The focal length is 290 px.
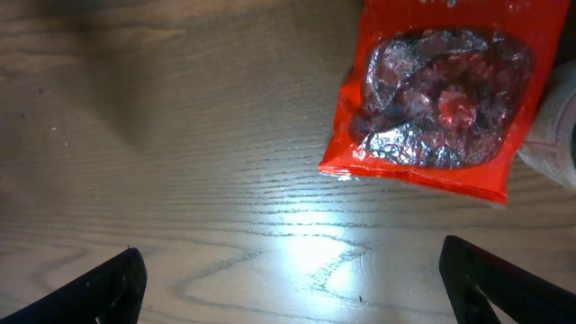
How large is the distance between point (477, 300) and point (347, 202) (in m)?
0.132

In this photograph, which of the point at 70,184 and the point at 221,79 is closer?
the point at 221,79

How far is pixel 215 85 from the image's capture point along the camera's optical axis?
0.217m

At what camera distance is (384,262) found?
216mm

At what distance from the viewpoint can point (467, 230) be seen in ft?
0.639

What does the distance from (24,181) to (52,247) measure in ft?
0.251

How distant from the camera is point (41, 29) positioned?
0.247 meters

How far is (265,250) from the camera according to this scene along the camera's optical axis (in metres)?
0.242

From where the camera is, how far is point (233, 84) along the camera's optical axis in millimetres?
213

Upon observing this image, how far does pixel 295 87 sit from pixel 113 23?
15.5 centimetres

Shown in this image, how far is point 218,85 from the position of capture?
0.711 feet

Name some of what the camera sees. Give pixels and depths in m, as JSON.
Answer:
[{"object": "red packet", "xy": [441, 99], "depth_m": 0.151}]

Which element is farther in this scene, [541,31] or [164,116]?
[164,116]

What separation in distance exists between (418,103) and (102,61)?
0.242m

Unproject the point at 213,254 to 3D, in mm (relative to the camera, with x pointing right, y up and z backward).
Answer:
(-63, -82, -256)

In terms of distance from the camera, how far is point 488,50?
13.7 centimetres

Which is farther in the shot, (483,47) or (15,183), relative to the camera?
(15,183)

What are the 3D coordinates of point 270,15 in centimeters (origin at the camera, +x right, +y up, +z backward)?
(-1.0, 9.7, -19.4)
